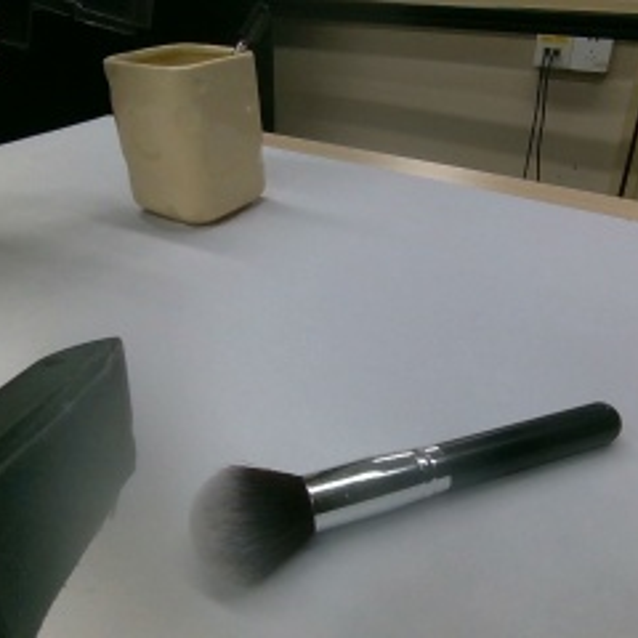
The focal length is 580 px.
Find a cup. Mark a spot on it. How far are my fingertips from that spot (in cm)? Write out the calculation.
Where the fingertips would meet: at (403, 352), depth ≈ 11.2 cm
Cup: at (182, 86), depth ≈ 35.7 cm
Ahead = object depth − fingertip depth = 35.7 − 11.2 = 24.5 cm
Right of the fingertips ≈ -11.8 cm
Down from the fingertips ≈ -15.0 cm
Distance = √(ahead² + right² + down²) = √(24.5² + (-11.8)² + (-15.0)²) = 31.1 cm
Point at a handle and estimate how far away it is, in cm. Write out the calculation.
Pixel: (506, 450)
Edges: (524, 420), (537, 463)
Size in the image = √((537 − 524)² + (463 − 420)²) = 45 px
Actual size ≈ 1.7 cm
Depth = focal length × actual size / size in the image = 580 × 1.7 / 45 = 21.9 cm
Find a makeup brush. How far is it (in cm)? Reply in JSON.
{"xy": [261, 509], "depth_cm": 18.3}
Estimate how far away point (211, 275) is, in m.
0.356
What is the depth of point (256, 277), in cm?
35.1
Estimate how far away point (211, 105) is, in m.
0.376
